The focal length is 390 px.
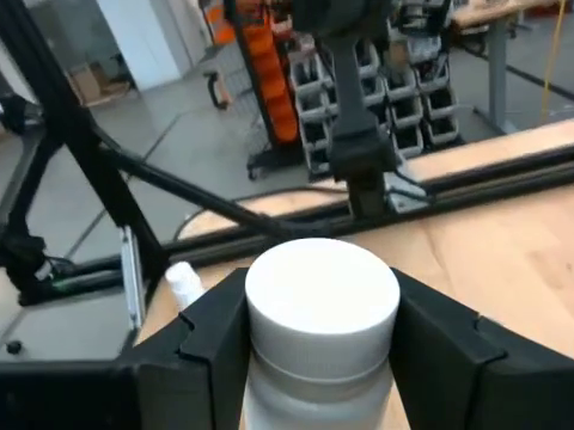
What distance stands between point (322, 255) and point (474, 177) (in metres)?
0.561

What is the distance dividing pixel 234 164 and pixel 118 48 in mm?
3154

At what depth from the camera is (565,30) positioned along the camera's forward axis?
3.351m

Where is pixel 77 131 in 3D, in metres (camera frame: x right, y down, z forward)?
(-0.277, -0.109, 0.497)

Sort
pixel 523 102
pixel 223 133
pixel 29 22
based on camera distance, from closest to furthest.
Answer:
pixel 29 22 → pixel 523 102 → pixel 223 133

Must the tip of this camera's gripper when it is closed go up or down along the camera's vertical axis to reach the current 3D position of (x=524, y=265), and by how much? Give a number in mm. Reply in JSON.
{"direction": "down", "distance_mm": 40}

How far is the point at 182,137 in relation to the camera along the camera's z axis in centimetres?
372.7

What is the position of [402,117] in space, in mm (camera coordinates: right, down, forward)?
(624, -528, 2113)

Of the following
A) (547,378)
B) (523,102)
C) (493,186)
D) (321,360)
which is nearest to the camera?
(547,378)

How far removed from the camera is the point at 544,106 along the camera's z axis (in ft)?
7.766

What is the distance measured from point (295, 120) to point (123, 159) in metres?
2.064

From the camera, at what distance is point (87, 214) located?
297.3 cm

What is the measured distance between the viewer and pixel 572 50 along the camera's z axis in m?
2.946

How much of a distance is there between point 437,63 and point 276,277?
2150 millimetres

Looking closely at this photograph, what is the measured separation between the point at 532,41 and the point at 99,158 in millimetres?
3959

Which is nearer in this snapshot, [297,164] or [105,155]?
[105,155]

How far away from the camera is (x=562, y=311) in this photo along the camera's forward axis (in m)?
0.390

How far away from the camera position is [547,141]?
0.632m

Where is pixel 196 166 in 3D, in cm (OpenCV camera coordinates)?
(-71.8, -38.2, 304.1)

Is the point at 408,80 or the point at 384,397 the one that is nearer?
the point at 384,397

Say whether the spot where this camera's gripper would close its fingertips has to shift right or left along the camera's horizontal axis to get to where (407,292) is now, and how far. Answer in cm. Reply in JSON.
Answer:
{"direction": "right", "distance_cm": 2.0}

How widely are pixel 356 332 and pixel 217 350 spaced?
28 mm

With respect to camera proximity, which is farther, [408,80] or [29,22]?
[408,80]

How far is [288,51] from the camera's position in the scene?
2.013 metres

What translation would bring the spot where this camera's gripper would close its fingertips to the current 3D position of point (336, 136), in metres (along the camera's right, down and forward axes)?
(0.060, -0.126, 0.420)

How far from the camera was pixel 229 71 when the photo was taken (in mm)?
2461

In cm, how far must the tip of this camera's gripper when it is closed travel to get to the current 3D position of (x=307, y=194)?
59.7
